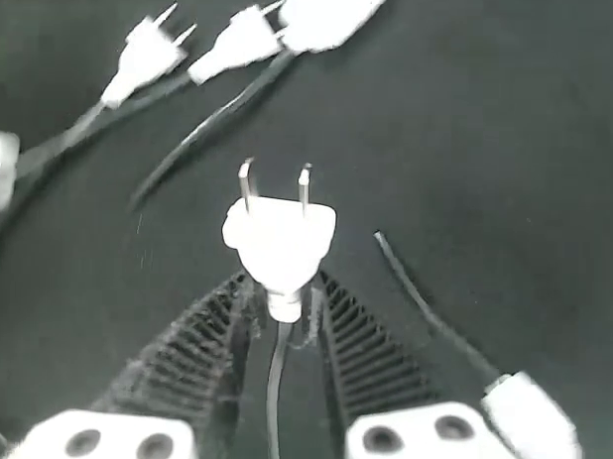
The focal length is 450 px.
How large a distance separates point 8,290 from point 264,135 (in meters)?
0.16

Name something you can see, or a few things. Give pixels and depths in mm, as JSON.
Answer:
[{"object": "two-prong plug", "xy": [280, 236], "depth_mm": 117}]

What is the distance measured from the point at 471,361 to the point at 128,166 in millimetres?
238

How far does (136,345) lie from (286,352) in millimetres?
86

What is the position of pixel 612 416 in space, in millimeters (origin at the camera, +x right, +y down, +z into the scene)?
(214, 131, 318)

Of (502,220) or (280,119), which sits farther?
(502,220)

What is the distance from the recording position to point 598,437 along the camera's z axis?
0.32 m

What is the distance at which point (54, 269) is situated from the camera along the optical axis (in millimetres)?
242

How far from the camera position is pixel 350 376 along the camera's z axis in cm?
9.2

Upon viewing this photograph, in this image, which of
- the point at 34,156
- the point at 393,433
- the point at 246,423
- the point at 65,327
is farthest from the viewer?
the point at 246,423

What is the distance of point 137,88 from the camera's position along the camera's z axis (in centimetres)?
22.5

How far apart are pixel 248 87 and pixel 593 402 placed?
30.8 centimetres

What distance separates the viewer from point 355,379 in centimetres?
9.2

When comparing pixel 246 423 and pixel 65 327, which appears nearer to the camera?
pixel 65 327

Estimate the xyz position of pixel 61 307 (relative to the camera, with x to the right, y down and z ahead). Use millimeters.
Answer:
(-134, 43, 247)

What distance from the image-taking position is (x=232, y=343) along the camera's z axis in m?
0.10

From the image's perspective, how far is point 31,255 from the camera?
23.9 centimetres

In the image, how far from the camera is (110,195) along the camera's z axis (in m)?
0.24
